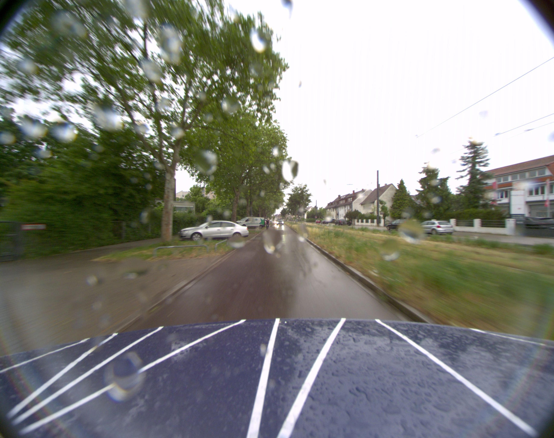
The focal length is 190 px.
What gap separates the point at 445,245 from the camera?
39.2 ft

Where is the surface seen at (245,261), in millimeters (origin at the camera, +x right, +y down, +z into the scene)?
(-1319, 1619, 7786)

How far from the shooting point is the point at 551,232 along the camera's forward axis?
14.7 metres

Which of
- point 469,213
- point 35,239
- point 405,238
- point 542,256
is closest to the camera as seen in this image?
point 35,239

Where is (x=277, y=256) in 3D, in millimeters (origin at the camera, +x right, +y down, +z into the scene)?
(-8, 1588, 8813)

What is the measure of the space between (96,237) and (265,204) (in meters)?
48.0

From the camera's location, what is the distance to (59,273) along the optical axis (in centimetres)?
585

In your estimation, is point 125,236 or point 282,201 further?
point 282,201

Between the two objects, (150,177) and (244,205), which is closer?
(150,177)

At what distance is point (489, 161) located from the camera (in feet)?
71.7

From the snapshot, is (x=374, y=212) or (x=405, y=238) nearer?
(x=405, y=238)

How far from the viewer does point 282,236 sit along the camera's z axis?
64.0ft

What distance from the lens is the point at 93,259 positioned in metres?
7.65

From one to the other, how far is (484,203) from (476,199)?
7.07 feet

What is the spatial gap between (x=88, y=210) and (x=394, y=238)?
1986 cm

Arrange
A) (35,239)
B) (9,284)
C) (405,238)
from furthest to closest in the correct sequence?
(405,238) > (35,239) > (9,284)

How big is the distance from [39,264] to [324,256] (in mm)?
10552

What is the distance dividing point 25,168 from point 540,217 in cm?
6900

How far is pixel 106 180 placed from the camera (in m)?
10.3

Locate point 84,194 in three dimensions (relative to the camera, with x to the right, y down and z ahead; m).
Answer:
(-8.89, -1.21, 8.92)

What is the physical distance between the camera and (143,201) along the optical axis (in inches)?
528

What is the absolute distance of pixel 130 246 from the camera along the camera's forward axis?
1078 centimetres

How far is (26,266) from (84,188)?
3968mm
